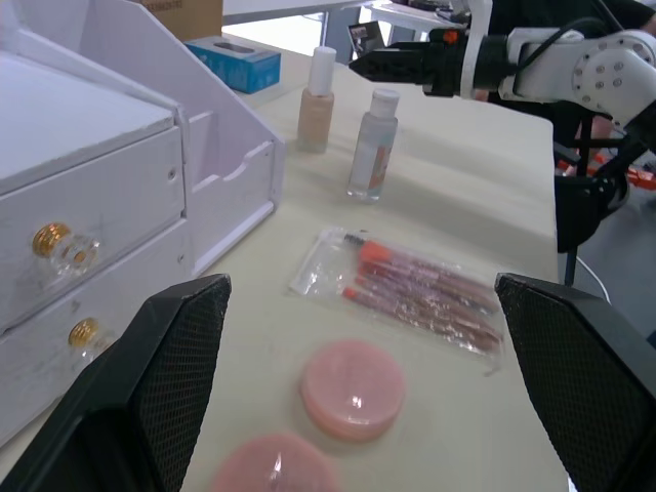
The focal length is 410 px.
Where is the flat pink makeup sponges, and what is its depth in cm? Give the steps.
Pixel: (352, 391)
Opposite edges: (304, 367), (398, 413)
Apparent size = sqrt((398 - 304)^2 + (413 - 367)^2) = 105 px
Actual size: about 5.5 cm
Depth = focal length * actual size / apparent size = 410 * 5.5 / 105 = 21.5 cm
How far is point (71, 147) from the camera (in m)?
0.157
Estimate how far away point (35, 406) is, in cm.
17.8
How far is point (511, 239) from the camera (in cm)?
36.6
